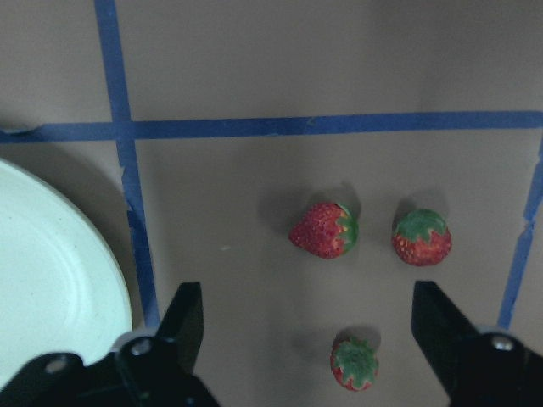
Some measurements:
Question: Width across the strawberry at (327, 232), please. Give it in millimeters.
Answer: 30 mm wide.

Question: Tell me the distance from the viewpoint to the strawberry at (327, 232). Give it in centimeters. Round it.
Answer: It's 21 cm away.

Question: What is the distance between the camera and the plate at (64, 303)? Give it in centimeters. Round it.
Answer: The camera is 24 cm from the plate at (64, 303).

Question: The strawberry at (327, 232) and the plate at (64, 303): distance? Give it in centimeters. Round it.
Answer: 16 cm or so.

